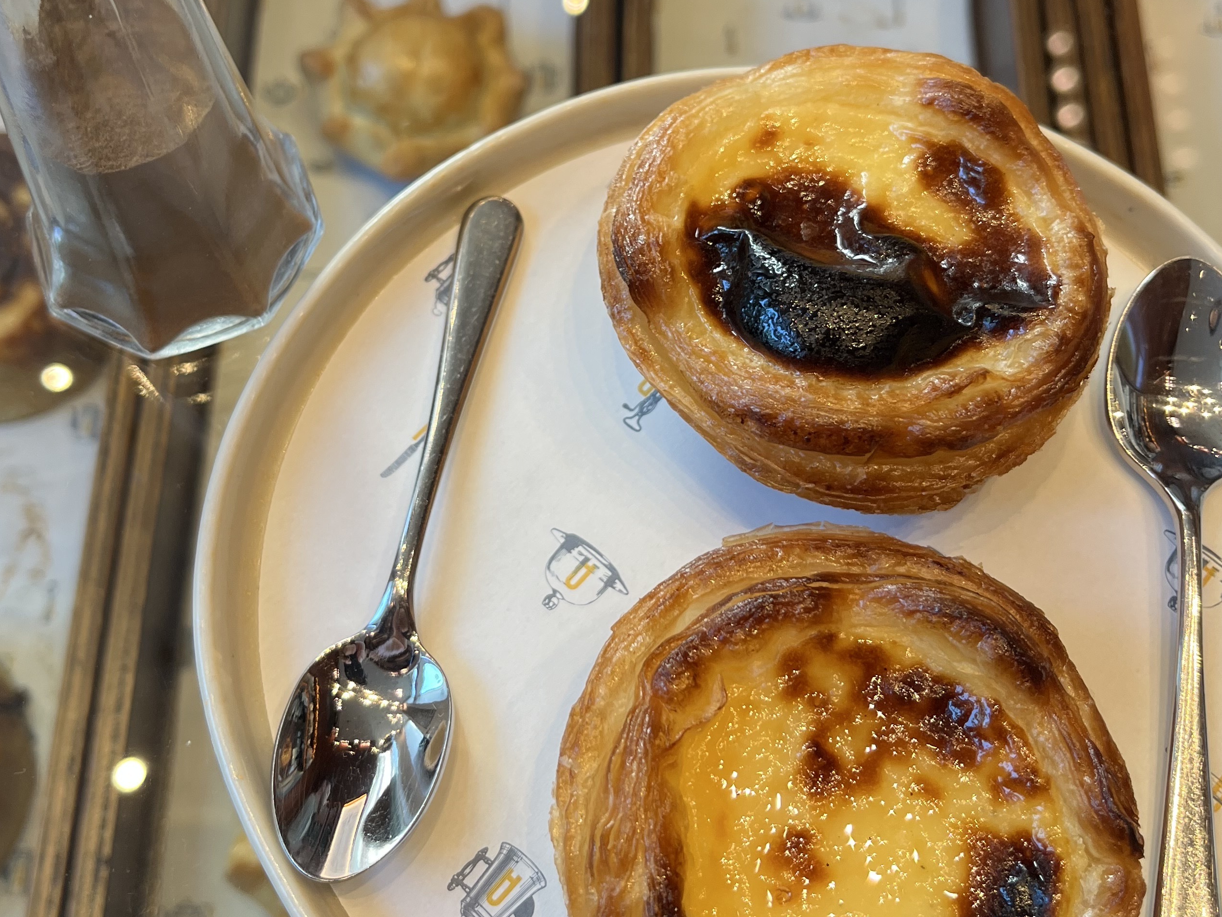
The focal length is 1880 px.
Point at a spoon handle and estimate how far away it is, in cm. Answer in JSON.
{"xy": [1187, 821], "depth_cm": 28.5}
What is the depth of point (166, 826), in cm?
31.3
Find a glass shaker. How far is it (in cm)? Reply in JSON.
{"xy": [88, 31], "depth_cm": 29.5}
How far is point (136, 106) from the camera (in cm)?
30.2
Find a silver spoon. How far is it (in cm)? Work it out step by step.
Pixel: (388, 670)
Endpoints: (324, 874), (499, 196)
Span in the image = √((499 − 324)² + (874 − 196)²) = 700 px
Real span ≈ 11.1 cm
Distance = focal length × real span ÷ span in the image = 1880 × 11.1 ÷ 700 = 29.8 cm
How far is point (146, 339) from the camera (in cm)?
33.7
